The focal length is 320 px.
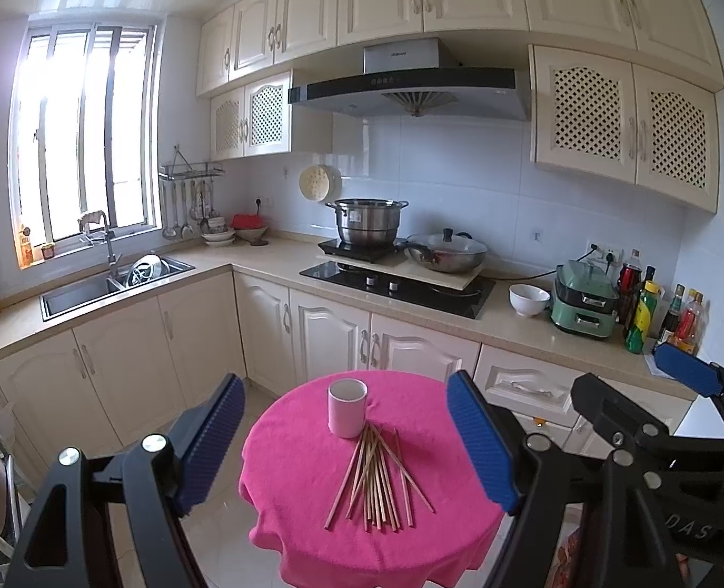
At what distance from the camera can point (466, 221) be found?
1411 millimetres

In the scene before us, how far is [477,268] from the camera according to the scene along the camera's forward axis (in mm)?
1209

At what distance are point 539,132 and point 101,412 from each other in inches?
79.05

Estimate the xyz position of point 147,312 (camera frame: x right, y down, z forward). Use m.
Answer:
(-0.900, 0.082, 1.148)

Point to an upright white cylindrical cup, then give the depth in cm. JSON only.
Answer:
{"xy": [348, 408], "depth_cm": 61.7}

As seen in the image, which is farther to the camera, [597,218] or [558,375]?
[597,218]

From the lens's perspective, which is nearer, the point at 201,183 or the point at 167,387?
the point at 167,387

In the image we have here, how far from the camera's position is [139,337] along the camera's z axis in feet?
3.720

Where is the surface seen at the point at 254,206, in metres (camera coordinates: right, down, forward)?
(-0.741, -0.612, 2.110)

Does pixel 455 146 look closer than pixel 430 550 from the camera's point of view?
No

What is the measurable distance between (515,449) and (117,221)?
6.763 ft

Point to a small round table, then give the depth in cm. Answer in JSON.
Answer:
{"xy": [446, 530], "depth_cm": 42.8}

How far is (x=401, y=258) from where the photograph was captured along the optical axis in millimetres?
1353

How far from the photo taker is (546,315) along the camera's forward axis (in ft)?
3.441

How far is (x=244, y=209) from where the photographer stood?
207.6 cm

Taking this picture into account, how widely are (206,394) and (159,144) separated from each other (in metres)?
1.445

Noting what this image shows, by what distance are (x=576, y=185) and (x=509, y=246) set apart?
16.57 inches

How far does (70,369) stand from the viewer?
2.793 ft

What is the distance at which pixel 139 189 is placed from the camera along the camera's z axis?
1536mm
